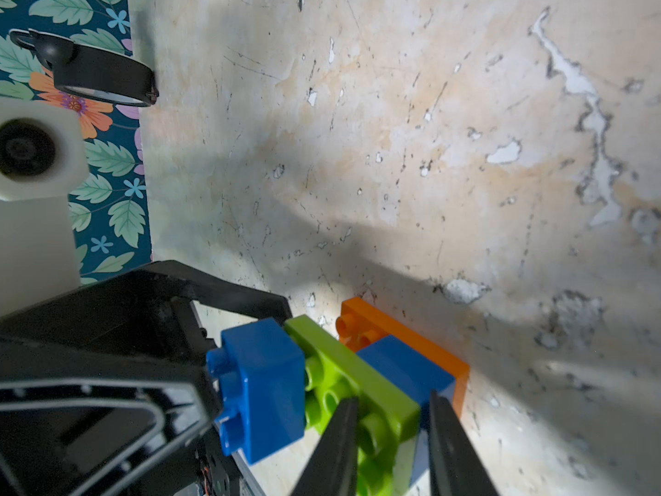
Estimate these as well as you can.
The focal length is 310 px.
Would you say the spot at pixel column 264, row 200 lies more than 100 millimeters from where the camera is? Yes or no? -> yes
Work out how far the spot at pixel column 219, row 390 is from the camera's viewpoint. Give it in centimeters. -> 10.2 centimeters
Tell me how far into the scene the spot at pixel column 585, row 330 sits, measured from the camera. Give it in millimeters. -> 74 millimeters
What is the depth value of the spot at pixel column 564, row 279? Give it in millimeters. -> 77 millimeters
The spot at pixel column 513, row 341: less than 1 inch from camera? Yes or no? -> no
